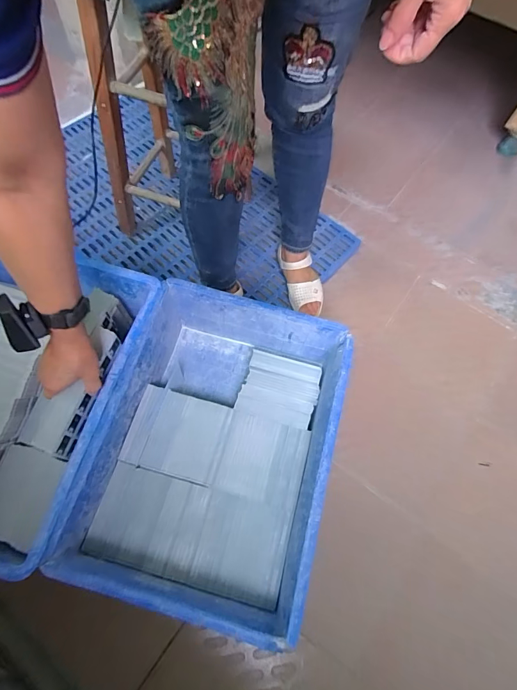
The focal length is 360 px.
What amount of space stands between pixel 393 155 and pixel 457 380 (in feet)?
3.121

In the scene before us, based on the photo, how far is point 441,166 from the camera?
4.568 ft

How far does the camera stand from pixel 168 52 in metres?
0.439

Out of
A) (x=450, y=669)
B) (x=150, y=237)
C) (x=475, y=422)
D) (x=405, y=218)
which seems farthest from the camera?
(x=405, y=218)

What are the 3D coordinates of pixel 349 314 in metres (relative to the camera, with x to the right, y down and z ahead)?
(0.260, -0.087, 1.040)

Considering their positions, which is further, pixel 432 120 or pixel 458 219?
pixel 432 120

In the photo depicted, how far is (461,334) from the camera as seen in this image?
1.026 meters

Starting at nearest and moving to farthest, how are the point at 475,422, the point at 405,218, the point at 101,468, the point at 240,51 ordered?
the point at 240,51, the point at 101,468, the point at 475,422, the point at 405,218

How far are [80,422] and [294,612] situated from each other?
0.396m

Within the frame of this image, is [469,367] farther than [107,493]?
Yes

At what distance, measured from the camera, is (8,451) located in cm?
55.2

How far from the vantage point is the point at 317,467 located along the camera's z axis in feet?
1.788

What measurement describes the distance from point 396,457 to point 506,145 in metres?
1.272

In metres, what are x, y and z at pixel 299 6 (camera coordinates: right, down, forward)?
(0.056, -0.457, 0.492)

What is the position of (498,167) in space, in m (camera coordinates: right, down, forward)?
(0.894, -0.663, 1.361)

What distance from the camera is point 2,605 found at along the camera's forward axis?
71.0 cm

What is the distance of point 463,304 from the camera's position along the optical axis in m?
1.067

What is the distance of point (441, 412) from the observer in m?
0.934

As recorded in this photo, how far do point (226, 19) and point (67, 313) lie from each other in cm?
39.0

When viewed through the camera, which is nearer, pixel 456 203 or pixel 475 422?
pixel 475 422

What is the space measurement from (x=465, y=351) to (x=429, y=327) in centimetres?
11.3

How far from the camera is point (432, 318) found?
3.411 ft

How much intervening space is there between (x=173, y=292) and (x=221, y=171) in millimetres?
223
